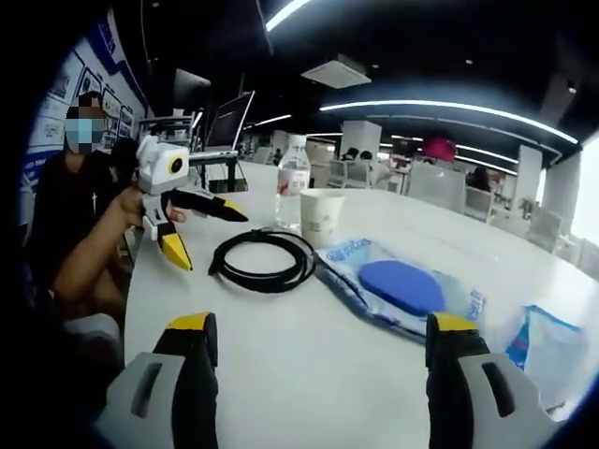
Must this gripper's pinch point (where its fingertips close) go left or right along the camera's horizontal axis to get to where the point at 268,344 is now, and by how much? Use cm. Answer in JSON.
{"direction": "left", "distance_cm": 5.2}

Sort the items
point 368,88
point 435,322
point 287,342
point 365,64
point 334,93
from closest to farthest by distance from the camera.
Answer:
point 435,322 → point 287,342 → point 365,64 → point 368,88 → point 334,93

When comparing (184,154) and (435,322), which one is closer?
(435,322)

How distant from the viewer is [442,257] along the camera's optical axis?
33.1cm

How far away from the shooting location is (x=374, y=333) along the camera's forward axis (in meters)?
0.161

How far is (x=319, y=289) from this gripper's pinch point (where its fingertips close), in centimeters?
9.5

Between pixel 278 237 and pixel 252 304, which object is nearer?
pixel 252 304

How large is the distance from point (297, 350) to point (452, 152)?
11.674ft

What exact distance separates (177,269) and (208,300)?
0.080m

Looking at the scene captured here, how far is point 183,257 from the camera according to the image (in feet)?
0.597

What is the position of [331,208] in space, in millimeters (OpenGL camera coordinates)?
(21, 29, -296)

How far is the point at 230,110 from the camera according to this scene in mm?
680

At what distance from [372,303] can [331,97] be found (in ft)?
16.717

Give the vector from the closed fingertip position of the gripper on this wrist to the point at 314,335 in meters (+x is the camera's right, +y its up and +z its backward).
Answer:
(-0.014, -0.039, -0.028)

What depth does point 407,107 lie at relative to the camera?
3686mm

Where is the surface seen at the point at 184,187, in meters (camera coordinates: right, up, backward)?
(-0.217, 0.065, -0.266)

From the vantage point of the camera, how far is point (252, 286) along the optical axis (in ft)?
0.639

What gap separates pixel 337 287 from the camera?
227mm

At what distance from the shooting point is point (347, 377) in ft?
0.379

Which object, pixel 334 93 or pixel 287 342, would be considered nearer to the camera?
pixel 287 342

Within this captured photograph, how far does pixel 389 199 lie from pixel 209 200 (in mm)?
782

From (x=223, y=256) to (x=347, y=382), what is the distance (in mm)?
211

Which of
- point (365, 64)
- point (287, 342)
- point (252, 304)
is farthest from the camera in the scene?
point (365, 64)

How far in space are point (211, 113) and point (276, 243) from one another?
1562 millimetres

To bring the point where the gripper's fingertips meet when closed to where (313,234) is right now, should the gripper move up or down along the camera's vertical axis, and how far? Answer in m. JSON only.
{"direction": "up", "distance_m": 0.045}

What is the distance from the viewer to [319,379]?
0.371 feet

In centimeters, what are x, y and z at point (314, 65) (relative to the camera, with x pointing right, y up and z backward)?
(-6.6, 282.8, -259.2)
